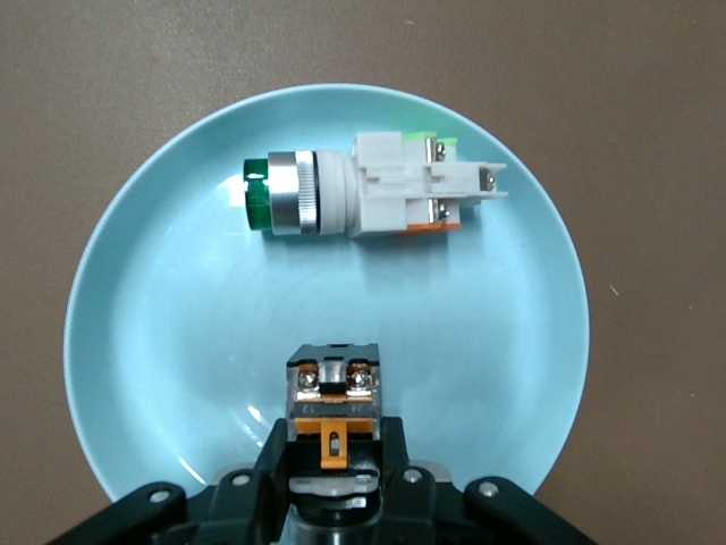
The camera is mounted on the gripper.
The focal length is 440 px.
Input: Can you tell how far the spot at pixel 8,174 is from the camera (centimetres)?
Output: 14.9 cm
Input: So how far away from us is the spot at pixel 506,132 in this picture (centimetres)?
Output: 17.7 cm
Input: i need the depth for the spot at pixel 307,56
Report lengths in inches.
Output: 6.4 in
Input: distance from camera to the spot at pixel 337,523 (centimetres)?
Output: 13.5 cm
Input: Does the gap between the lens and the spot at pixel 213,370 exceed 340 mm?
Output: No
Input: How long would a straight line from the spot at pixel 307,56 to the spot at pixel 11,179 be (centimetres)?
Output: 11.2 cm
